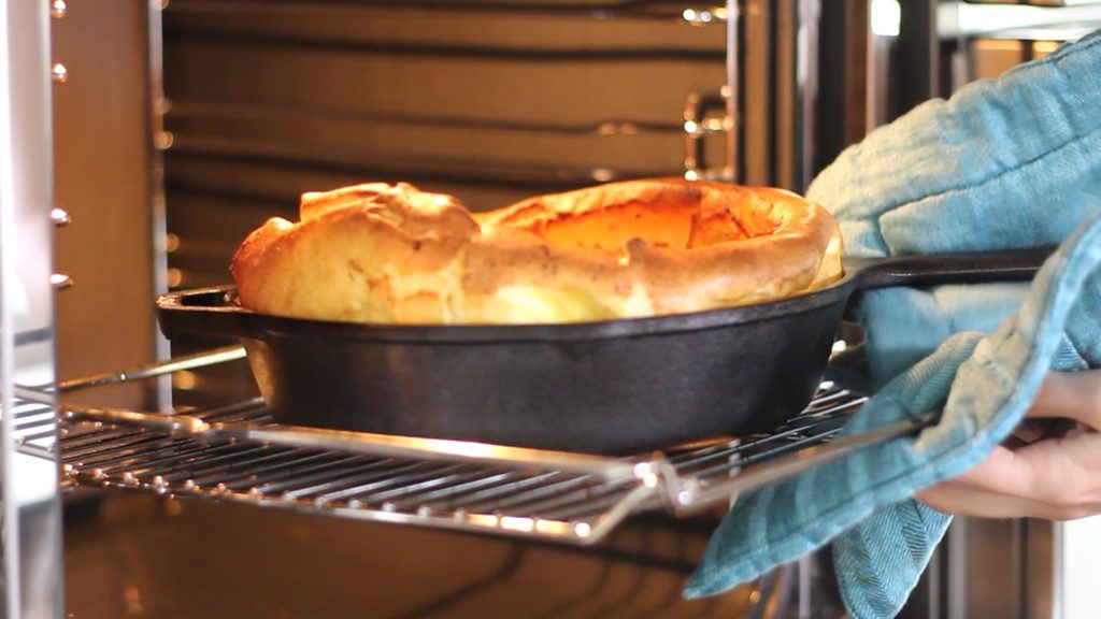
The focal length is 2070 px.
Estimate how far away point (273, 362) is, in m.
0.829
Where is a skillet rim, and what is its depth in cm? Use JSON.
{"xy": [475, 335], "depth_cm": 77.8}
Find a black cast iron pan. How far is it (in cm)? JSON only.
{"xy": [567, 368], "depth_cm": 78.8}
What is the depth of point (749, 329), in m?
0.808
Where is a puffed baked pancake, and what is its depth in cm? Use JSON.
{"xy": [535, 254], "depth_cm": 79.1}
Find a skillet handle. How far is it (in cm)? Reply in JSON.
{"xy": [949, 268], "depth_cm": 91.6}
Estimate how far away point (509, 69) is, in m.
1.352
